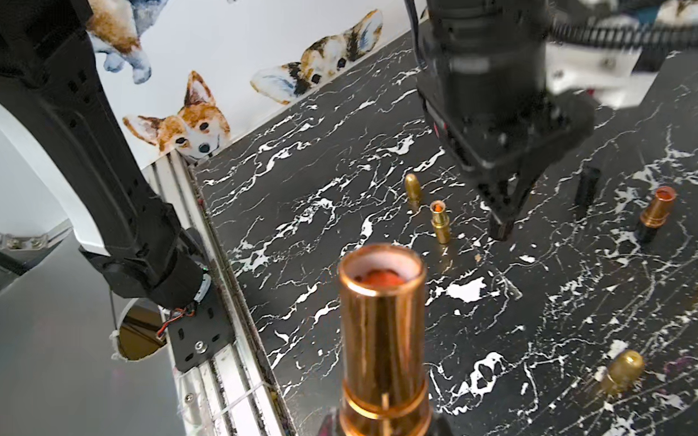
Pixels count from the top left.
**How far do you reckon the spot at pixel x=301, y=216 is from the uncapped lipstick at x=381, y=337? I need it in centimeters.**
Roughly 48.1 cm.

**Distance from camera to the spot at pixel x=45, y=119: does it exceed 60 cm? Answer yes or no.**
No.

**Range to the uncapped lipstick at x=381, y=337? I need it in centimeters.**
Roughly 6.4 cm.

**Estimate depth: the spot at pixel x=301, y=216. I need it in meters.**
Roughly 0.539 m.

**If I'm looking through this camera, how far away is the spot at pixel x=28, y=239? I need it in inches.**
Roughly 27.9 in.

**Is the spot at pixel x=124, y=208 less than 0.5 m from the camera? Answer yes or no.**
Yes.

